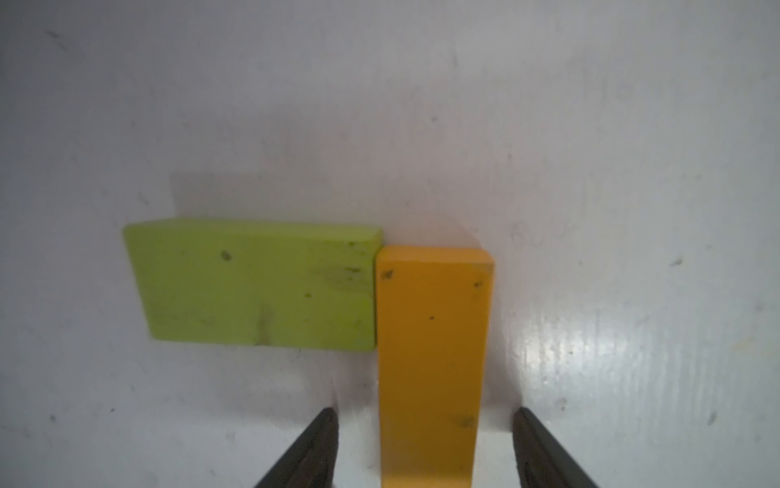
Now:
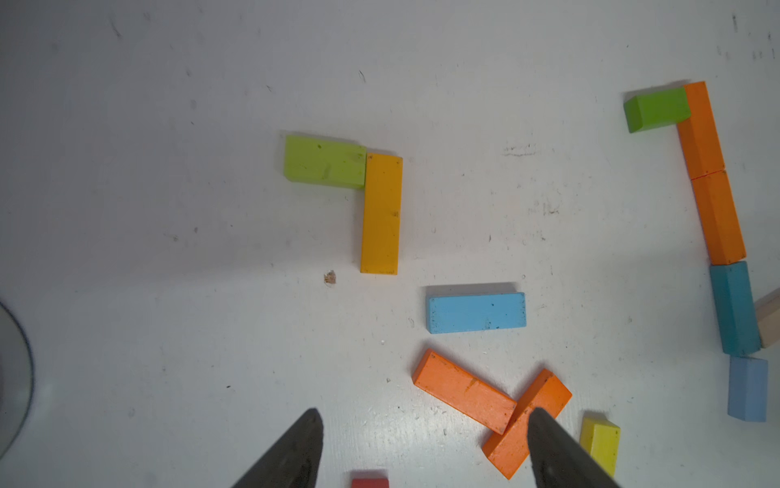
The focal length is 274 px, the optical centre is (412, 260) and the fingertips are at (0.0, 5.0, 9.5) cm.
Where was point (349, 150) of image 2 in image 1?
[318, 259]
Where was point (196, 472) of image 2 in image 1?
out of view
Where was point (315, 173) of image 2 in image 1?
[235, 331]
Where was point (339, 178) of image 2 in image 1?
[302, 339]
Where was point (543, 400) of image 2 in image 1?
out of view
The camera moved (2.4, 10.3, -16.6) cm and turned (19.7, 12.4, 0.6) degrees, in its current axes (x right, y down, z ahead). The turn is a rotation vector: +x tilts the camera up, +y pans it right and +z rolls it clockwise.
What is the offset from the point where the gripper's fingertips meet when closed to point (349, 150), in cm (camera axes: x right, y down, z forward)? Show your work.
Match in image 1: (318, 259)
Lens distortion: small
Without the rotation = (318, 259) rotated by (-19.7, -12.4, -0.6) degrees = (236, 364)
Disparity in y = 364 − 150 = 214 px
Pixels from centre = 364 − 260 = 104 px
Depth = (focal length × move down − pixels from centre × move ahead) ÷ disparity = (274 × 10.3 − 104 × (-16.6)) ÷ 214 = (2822.2 − (-1726.4)) ÷ 214 = 4548.6 ÷ 214 = 21.3 cm
Right of the camera ≈ -4.9 cm
Down from the camera ≈ -8.1 cm
Offset = (right, down, depth) − fingertips = (-4.9, -8.1, 21.3) − (0.0, 5.0, 9.5) = (-4.9, -13.1, 11.8) cm
Between the fingers? no
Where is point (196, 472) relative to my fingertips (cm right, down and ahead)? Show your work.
Match in image 1: out of view, so can't triangulate
Depth ≈ 20.1 cm
Right of the camera ≈ -16.1 cm
Down from the camera ≈ 14.6 cm
Offset = (right, down, depth) − fingertips = (-16.1, 14.6, 20.1) − (0.0, 5.0, 9.5) = (-16.1, 9.6, 10.6) cm
Between the fingers? no
